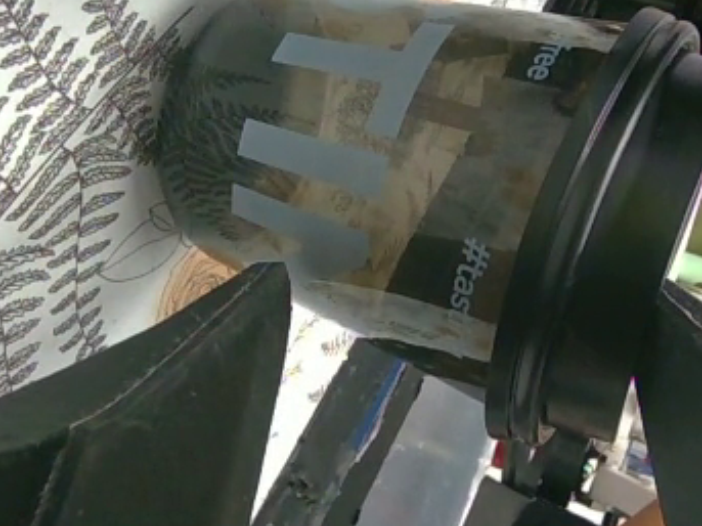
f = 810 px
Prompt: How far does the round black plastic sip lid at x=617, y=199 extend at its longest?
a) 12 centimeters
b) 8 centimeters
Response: b

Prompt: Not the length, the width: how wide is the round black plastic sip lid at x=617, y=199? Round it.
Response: 2 centimeters

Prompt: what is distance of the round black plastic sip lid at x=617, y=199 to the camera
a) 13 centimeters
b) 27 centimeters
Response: a

